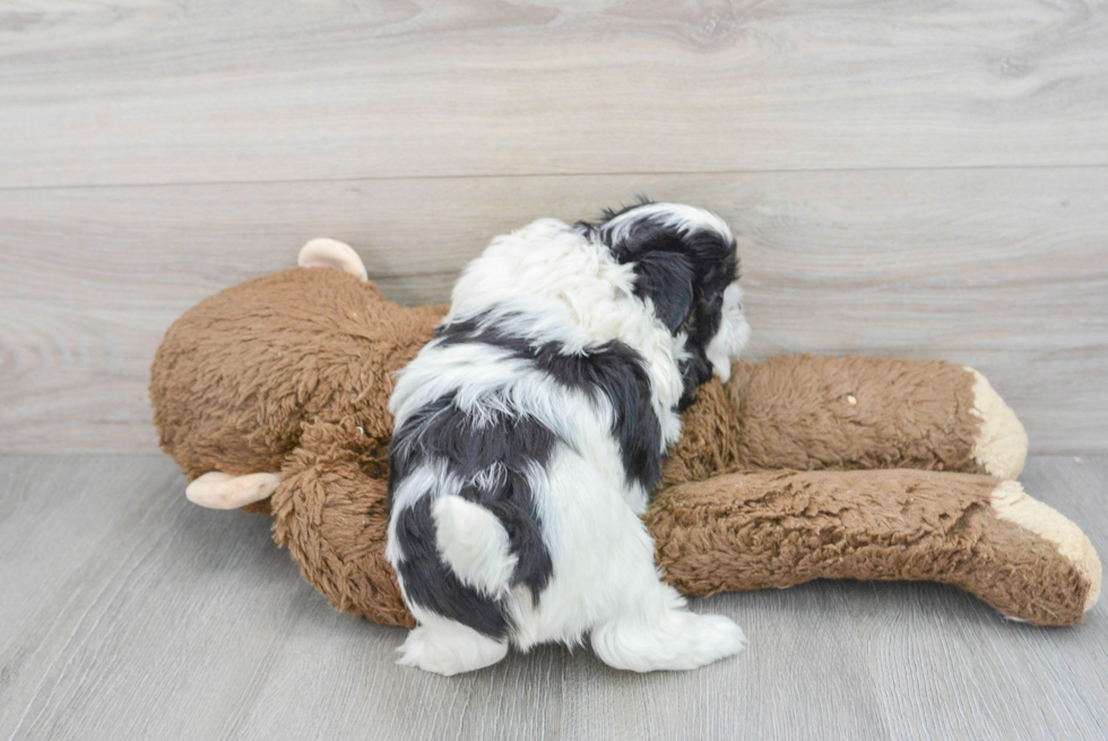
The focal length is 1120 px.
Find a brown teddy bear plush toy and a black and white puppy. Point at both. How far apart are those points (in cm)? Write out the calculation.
Brown teddy bear plush toy: pixel (713, 498), depth: about 63.5 cm
Black and white puppy: pixel (560, 440), depth: about 56.5 cm
Gap across the image: about 9.5 cm
Depth gap = 63.5 - 56.5 = 7.0 cm
Distance = sqrt(gap across the image^2 + depth gap^2) = sqrt(9.5^2 + 7.0^2) = 11.8 cm
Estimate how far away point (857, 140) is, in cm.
69.1
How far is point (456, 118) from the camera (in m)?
0.70
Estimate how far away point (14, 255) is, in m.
0.76
